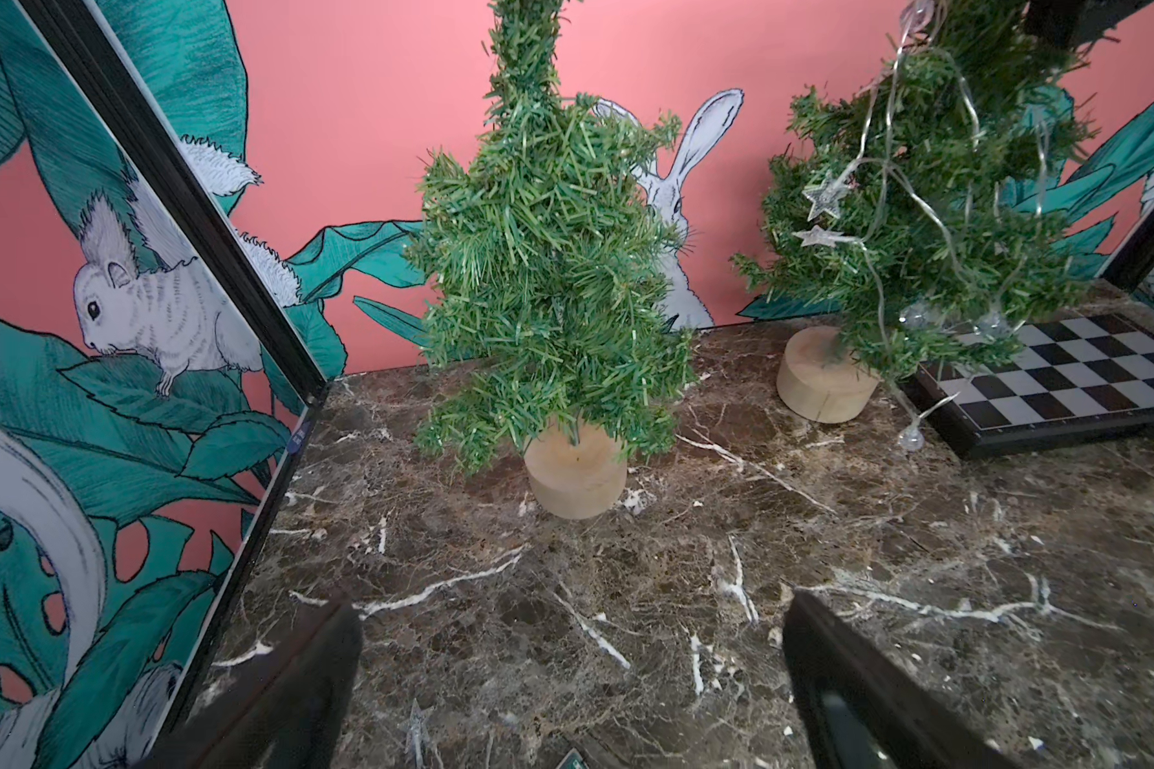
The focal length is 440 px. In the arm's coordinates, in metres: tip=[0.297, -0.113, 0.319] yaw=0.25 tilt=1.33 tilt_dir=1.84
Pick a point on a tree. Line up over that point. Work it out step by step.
Tree: at (542, 243)
Where the gripper would land: below the picture
Error right in the picture ≈ -0.016 m
Error up in the picture ≈ 0.189 m
Picture right, in the arm's axes = (cos(yaw), sin(yaw)) = (cos(0.25), sin(0.25)) = (0.969, 0.247)
Picture up, in the arm's axes = (-sin(yaw), cos(yaw)) = (-0.247, 0.969)
Move = error right * picture right + error up * picture up = -0.016 * (0.969, 0.247) + 0.189 * (-0.247, 0.969) = (-0.062, 0.179) m
New position = tip + move = (0.297, -0.113) + (-0.062, 0.179) = (0.235, 0.066) m
Length of the move = sqrt((-0.062)^2 + 0.179^2) = 0.189 m
Already lined up (within 0.02 m)? 0.189 >= 0.02, so no
